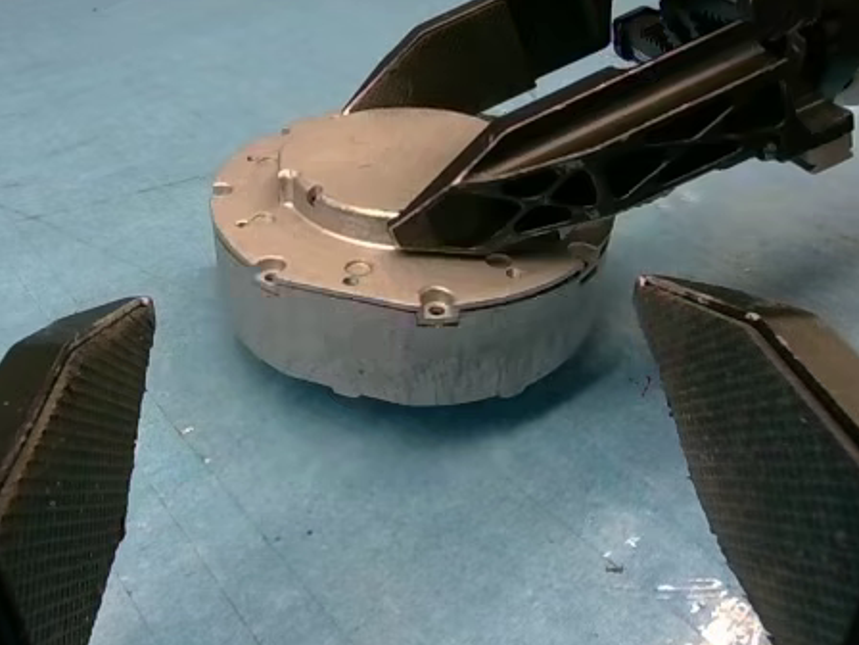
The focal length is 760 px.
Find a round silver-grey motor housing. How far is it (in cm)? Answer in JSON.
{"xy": [353, 315], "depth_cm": 14.8}
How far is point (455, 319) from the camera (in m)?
0.145
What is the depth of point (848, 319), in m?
0.191
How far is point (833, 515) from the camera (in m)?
0.066
